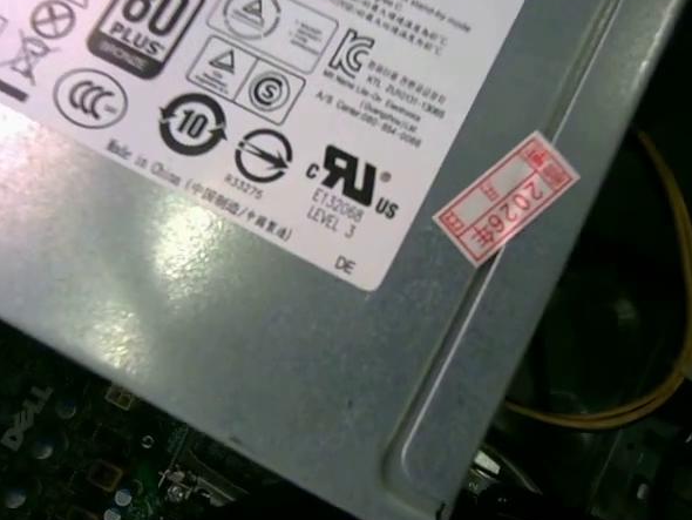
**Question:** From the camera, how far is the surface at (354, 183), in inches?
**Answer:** 1.9 in

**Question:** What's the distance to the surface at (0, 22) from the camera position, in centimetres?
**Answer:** 5.0 cm

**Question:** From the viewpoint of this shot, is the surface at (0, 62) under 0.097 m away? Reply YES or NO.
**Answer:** YES

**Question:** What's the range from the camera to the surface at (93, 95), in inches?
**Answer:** 1.9 in

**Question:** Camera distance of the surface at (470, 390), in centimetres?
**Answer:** 4.5 cm

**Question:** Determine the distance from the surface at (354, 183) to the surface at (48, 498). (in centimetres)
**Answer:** 19.7 cm

